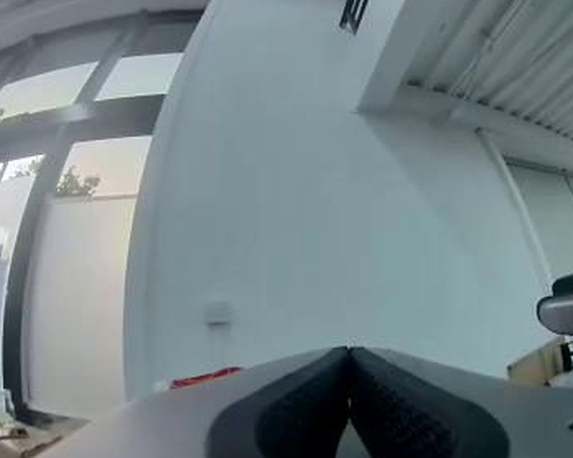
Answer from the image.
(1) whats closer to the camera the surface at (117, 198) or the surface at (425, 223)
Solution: surface at (425, 223)
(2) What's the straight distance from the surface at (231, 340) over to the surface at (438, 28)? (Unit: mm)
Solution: 2084
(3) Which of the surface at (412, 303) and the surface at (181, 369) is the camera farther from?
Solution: surface at (412, 303)
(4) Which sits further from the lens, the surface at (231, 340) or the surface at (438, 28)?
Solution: surface at (438, 28)
